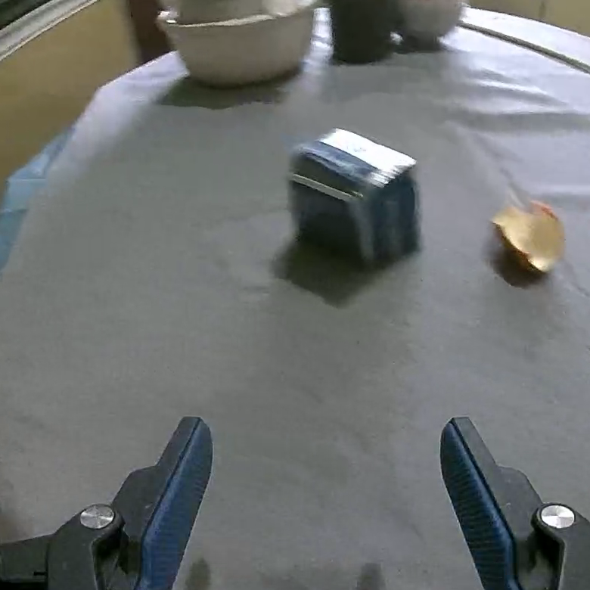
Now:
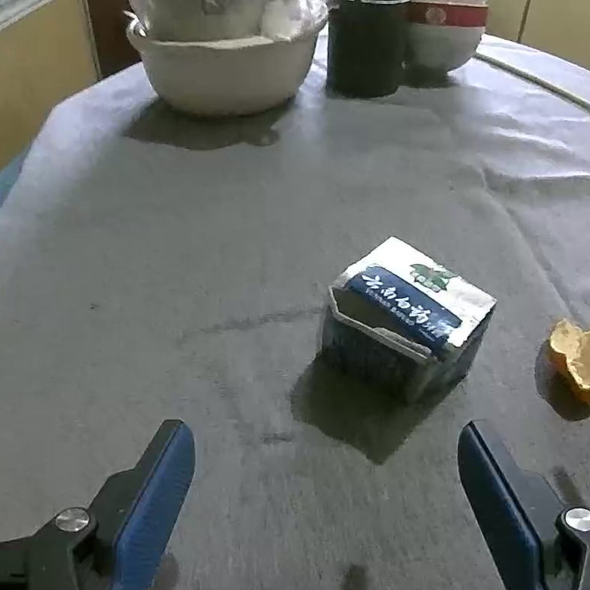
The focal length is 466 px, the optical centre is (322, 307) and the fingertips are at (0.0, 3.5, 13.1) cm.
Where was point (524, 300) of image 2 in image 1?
[481, 197]
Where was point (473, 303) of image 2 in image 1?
[396, 157]
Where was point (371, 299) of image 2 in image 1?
[319, 163]
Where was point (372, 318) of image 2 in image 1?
[318, 176]
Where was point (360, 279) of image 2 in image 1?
[311, 152]
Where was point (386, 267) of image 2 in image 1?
[331, 144]
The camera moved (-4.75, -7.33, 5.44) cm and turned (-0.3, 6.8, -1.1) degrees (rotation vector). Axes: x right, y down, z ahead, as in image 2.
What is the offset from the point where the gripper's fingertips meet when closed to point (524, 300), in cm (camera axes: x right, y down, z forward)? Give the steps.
Match in image 1: (481, 197)
Lens distortion: large, but it mostly cancels out here
With the camera's turn undone = (481, 197) rotated by (0.3, -6.8, 1.1) degrees = (424, 201)
Parallax in x = 424 - 524 = -100 px
Pixels from centre = 424 - 322 = 102 px
Depth = (focal length * move right - pixels from centre * move ahead) / parallax = (466 * (-4.75) - 102 * 5.44) / (-100) = (-2213.5 - 554.88) / (-100) = -2768.38 / (-100) = 27.7 cm
Right of the camera ~ 12.8 cm
Down from the camera ~ -0.4 cm
Offset = (right, down, depth) - fingertips = (12.8, -0.4, 27.7) - (0.0, 3.5, 13.1) = (12.8, -3.9, 14.6) cm
Between the fingers? no
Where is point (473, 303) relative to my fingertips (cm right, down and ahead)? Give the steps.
Match in image 1: (396, 157)
Lens distortion: small
With the camera's turn undone = (396, 157) rotated by (0.3, -6.8, 1.1) degrees = (343, 157)
Parallax in y = 157 - 303 = -146 px
Pixels from centre = 157 - 307 = -150 px
Depth = (focal length * move down - pixels from centre * move ahead) / parallax = (466 * (-7.33) - (-150) * 5.44) / (-146) = (-3415.78 - (-816)) / (-146) = -2599.78 / (-146) = 17.8 cm
Right of the camera ~ 6.0 cm
Down from the camera ~ -0.2 cm
Offset = (right, down, depth) - fingertips = (6.0, -0.2, 17.8) - (0.0, 3.5, 13.1) = (6.0, -3.7, 4.7) cm
Between the fingers? no
